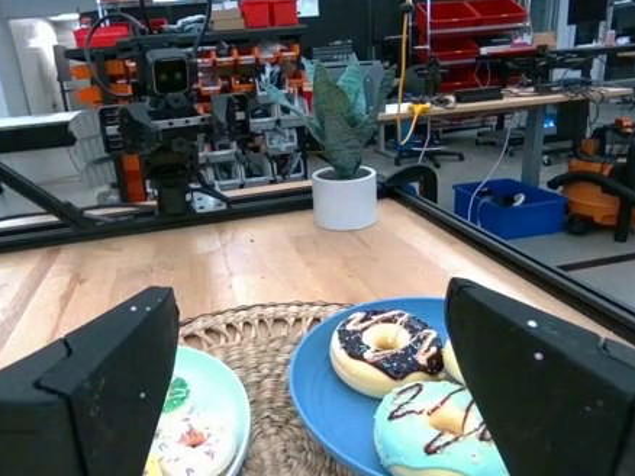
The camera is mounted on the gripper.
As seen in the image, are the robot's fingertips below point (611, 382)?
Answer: No.
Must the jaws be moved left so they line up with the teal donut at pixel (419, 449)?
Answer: no
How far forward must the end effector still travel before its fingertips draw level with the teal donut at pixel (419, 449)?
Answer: 0.090 meters along the approach axis.
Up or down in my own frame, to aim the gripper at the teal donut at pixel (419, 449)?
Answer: Move the gripper down.
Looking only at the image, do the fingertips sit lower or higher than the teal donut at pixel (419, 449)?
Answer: In the image, the fingertips appear higher than the teal donut at pixel (419, 449).
